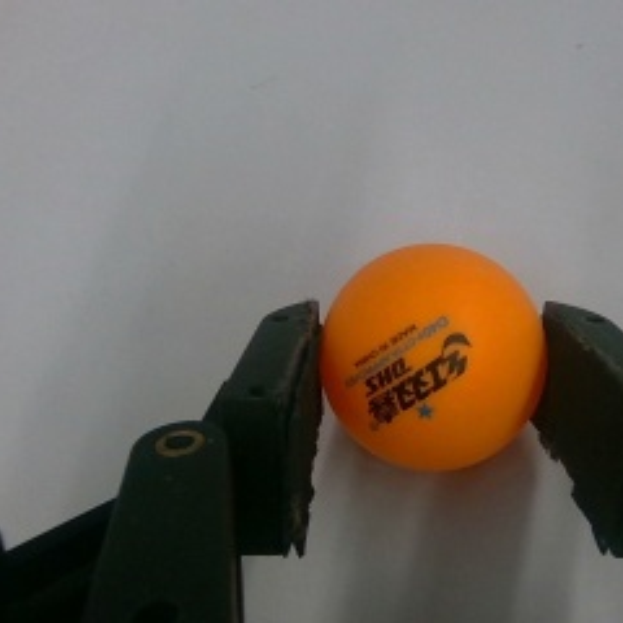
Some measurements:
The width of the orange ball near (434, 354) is 0.033 m.
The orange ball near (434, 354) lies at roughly 0.076 m from the camera.
